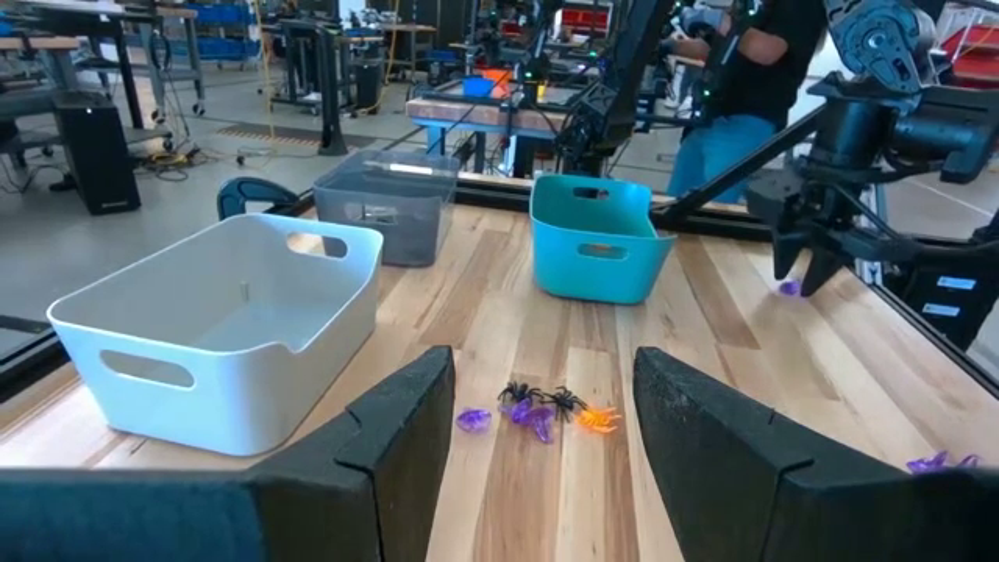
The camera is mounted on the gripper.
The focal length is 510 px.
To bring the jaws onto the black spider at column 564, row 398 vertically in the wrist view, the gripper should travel 15 centimeters down.
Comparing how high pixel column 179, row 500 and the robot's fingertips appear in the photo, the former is lower.
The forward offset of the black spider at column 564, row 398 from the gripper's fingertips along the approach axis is 23 centimeters.
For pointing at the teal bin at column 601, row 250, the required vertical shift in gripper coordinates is down.
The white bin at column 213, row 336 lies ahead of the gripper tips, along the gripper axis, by 27 centimeters.
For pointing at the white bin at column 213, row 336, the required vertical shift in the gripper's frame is down.
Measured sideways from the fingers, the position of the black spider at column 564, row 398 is 3 centimeters right.
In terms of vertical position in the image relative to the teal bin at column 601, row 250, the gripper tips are further down.
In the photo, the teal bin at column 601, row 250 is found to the right of the gripper.
